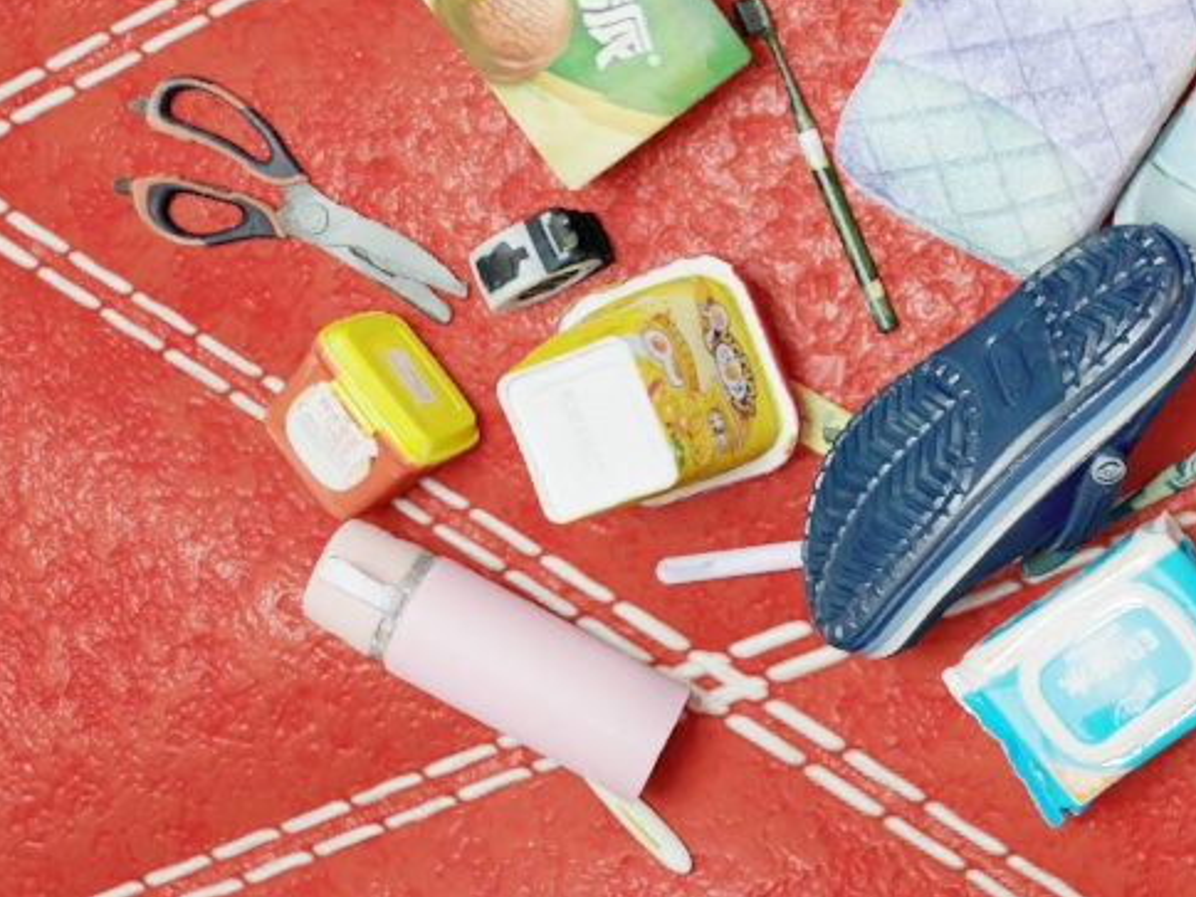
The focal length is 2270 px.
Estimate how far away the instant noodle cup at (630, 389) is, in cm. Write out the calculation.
Opposite edges: (517, 446), (773, 347)
Real size parallel to the image plane ~ 13.4 cm
Size in pixels = sqrt((773 - 517)**2 + (446 - 347)**2) = 274 px
Depth = focal length * real size / size in pixels = 2270 * 13.4 / 274 = 111.0 cm
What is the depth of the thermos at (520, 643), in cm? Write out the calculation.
Opposite edges: (318, 560), (664, 748)
Real size parallel to the image plane ~ 20.0 cm
Size in pixels = sqrt((664 - 318)**2 + (748 - 560)**2) = 394 px
Depth = focal length * real size / size in pixels = 2270 * 20.0 / 394 = 115.2 cm
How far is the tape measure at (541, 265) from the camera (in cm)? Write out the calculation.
Opposite edges: (477, 287), (603, 226)
Real size parallel to the image plane ~ 7.2 cm
Size in pixels = sqrt((603 - 477)**2 + (287 - 226)**2) = 140 px
Depth = focal length * real size / size in pixels = 2270 * 7.2 / 140 = 116.7 cm
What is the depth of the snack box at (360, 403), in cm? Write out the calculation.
Opposite edges: (287, 459), (437, 359)
Real size parallel to the image plane ~ 9.5 cm
Size in pixels = sqrt((437 - 287)**2 + (459 - 359)**2) = 180 px
Depth = focal length * real size / size in pixels = 2270 * 9.5 / 180 = 119.8 cm
